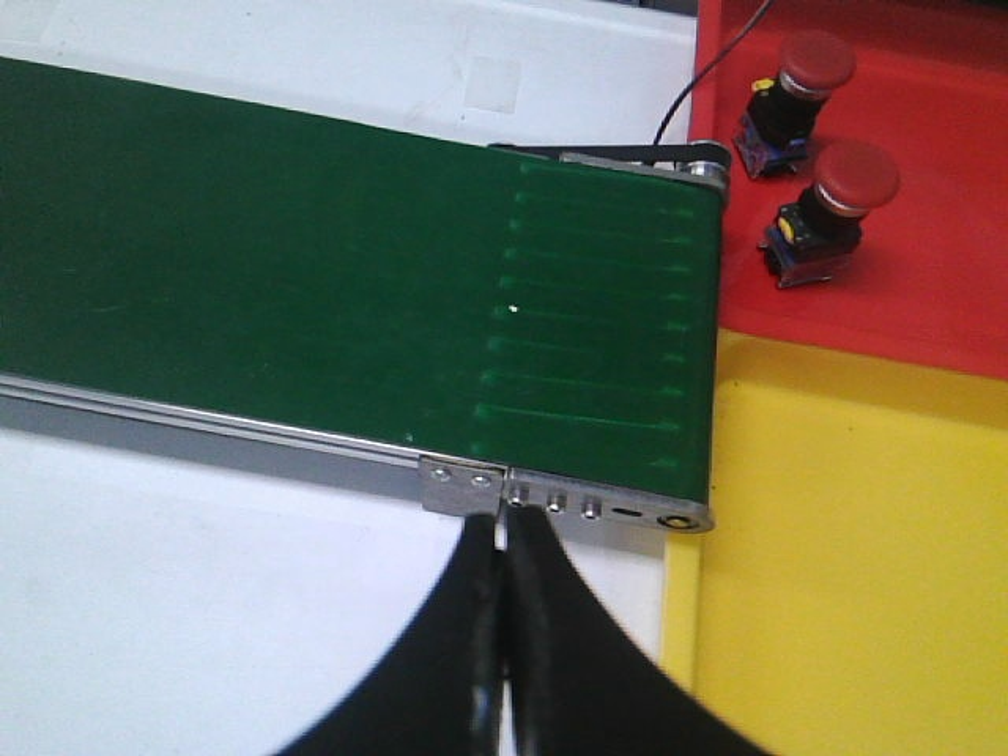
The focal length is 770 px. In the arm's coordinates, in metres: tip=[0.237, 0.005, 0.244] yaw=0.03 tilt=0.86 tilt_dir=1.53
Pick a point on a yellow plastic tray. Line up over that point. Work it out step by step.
Yellow plastic tray: at (838, 615)
Going straight down, the gripper lands at: (478, 708)
Offset right in the picture ≈ 0.157 m
Offset up in the picture ≈ 0.036 m
Picture right, in the arm's axes = (cos(yaw), sin(yaw)) = (cos(0.03), sin(0.03)) = (1.000, 0.030)
Picture up, in the arm's axes = (-sin(yaw), cos(yaw)) = (-0.030, 1.000)
Move = offset right · picture right + offset up · picture up = 0.157 · (1.000, 0.030) + 0.036 · (-0.030, 1.000) = (0.156, 0.041) m
Target = tip + move = (0.237, 0.005) + (0.156, 0.041) = (0.393, 0.046) m
Distance to move = √(0.156² + 0.041²) = 0.161 m
Lined up already (within 0.02 m)? 0.161 ≥ 0.02, so no
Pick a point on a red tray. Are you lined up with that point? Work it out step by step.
Red tray: at (922, 292)
Going straight down, the gripper lands at: (478, 708)
Offset right in the picture ≈ 0.238 m
Offset up in the picture ≈ 0.201 m
Picture right, in the arm's axes = (cos(yaw), sin(yaw)) = (cos(0.03), sin(0.03)) = (1.000, 0.030)
Picture up, in the arm's axes = (-sin(yaw), cos(yaw)) = (-0.030, 1.000)
Move = offset right · picture right + offset up · picture up = 0.238 · (1.000, 0.030) + 0.201 · (-0.030, 1.000) = (0.232, 0.208) m
Target = tip + move = (0.237, 0.005) + (0.232, 0.208) = (0.469, 0.213) m
Distance to move = √(0.232² + 0.208²) = 0.312 m
Lined up (within 0.02 m)? 0.312 ≥ 0.02, so no
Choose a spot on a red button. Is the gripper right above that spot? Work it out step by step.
Red button: at (816, 59)
Going straight down, the gripper lands at: (478, 708)
Offset right in the picture ≈ 0.167 m
Offset up in the picture ≈ 0.285 m
Picture right, in the arm's axes = (cos(yaw), sin(yaw)) = (cos(0.03), sin(0.03)) = (1.000, 0.030)
Picture up, in the arm's axes = (-sin(yaw), cos(yaw)) = (-0.030, 1.000)
Move = offset right · picture right + offset up · picture up = 0.167 · (1.000, 0.030) + 0.285 · (-0.030, 1.000) = (0.158, 0.290) m
Target = tip + move = (0.237, 0.005) + (0.158, 0.290) = (0.395, 0.295) m
Distance to move = √(0.158² + 0.290²) = 0.330 m
Lined up (within 0.02 m)? 0.330 ≥ 0.02, so no
